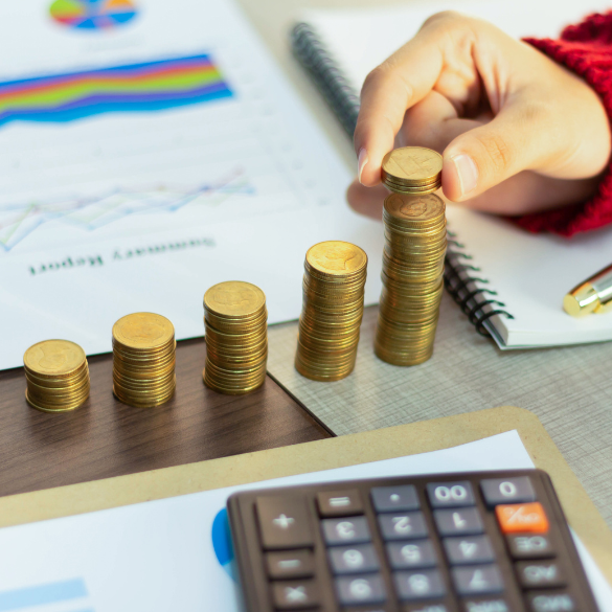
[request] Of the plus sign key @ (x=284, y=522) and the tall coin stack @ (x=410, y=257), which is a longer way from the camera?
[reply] The tall coin stack.
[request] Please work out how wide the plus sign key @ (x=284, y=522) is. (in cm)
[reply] About 1.7 centimetres.
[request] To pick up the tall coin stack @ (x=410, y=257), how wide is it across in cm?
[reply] About 2.1 centimetres.
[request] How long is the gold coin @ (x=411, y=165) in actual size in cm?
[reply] About 2.0 centimetres.
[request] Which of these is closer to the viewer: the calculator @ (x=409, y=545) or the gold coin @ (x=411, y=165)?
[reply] The calculator.
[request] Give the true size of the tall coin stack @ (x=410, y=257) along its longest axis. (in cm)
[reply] About 7.4 centimetres.
